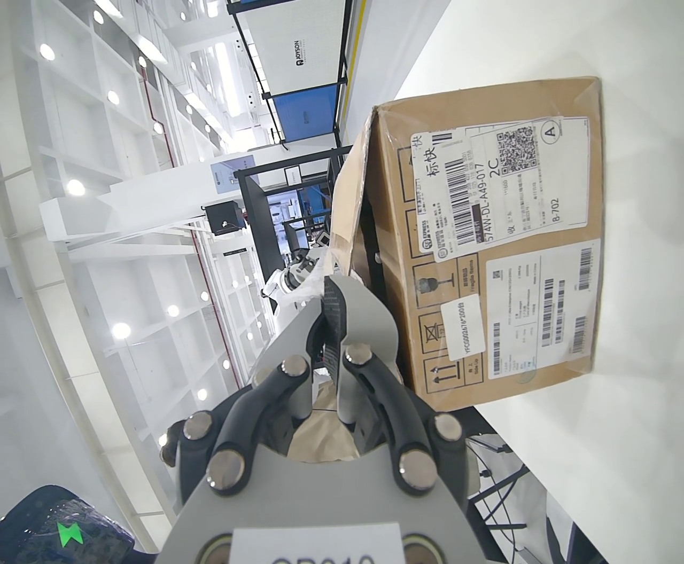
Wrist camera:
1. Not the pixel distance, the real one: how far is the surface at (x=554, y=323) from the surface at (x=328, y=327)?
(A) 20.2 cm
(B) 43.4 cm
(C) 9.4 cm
A
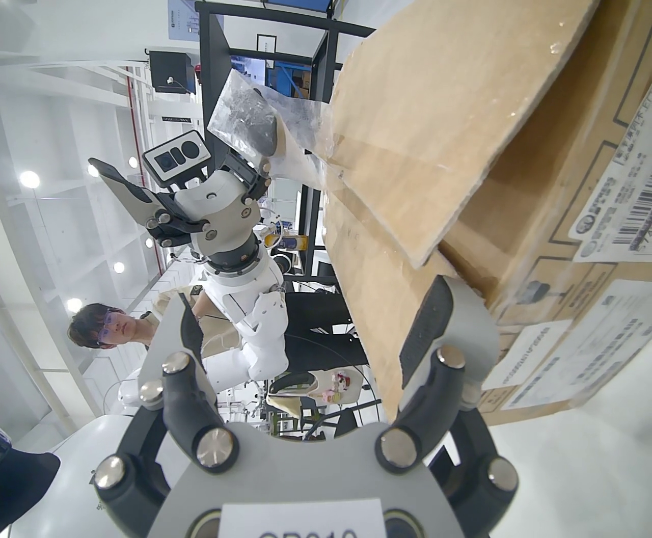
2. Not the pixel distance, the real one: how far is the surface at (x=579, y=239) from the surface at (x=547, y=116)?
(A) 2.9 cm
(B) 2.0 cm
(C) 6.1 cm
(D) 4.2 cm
D
